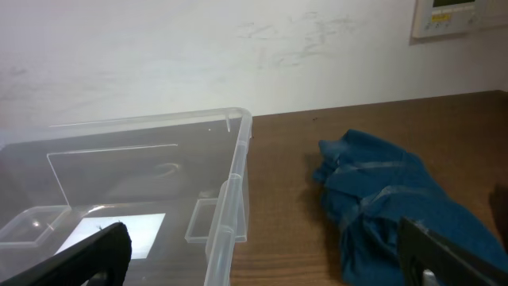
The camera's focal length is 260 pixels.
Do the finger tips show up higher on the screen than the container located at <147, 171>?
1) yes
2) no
2
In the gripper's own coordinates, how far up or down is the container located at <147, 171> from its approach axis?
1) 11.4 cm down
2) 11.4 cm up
1
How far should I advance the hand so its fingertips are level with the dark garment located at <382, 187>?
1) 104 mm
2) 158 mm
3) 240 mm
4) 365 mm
2
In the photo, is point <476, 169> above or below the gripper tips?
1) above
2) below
1
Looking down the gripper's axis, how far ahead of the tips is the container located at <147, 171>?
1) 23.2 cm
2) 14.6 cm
1
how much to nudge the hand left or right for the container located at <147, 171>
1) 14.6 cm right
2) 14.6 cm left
2
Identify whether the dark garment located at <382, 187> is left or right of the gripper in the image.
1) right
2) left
1
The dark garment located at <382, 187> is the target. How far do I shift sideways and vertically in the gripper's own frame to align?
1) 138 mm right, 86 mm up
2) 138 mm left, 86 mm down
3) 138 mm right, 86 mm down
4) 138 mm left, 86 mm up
3
